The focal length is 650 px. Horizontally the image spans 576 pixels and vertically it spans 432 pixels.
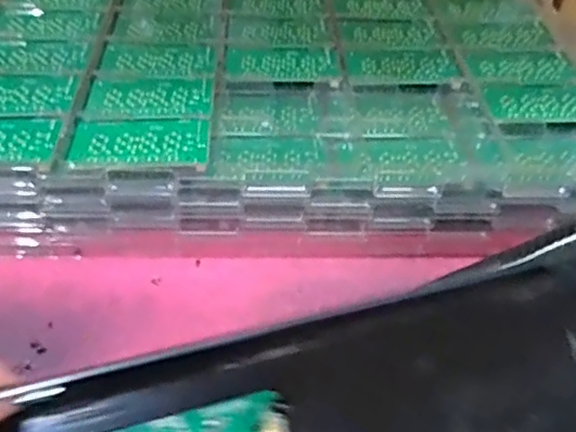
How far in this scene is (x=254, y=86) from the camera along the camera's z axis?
0.604 meters

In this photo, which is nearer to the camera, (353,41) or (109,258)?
(109,258)

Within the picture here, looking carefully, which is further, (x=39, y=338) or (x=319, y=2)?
(x=319, y=2)

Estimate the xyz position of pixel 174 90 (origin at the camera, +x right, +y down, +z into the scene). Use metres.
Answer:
(-0.100, -0.110, 0.581)

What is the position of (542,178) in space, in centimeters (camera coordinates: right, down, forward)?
(20.7, -3.0, 52.8)

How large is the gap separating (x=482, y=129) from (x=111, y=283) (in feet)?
1.106

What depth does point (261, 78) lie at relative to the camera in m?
0.612

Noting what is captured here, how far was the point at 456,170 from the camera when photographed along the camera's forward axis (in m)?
0.537

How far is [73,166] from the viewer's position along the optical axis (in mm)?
497

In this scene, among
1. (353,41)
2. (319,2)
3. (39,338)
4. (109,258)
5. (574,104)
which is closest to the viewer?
(39,338)

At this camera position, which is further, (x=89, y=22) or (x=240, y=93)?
(x=89, y=22)

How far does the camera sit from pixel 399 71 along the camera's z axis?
2.080 feet

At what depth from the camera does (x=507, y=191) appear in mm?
503

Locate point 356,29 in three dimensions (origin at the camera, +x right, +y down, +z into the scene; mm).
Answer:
(72, -194, 693)

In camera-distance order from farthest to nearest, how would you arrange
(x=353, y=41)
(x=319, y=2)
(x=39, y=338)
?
(x=319, y=2)
(x=353, y=41)
(x=39, y=338)

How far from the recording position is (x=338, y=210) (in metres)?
0.510

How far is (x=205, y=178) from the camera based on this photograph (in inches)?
19.68

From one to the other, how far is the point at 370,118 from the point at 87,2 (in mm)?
350

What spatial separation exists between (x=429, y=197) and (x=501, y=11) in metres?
0.348

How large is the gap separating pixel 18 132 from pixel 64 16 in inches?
8.68

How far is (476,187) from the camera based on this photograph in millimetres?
517

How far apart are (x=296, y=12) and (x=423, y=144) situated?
254 mm

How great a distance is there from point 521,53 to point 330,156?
0.264 m
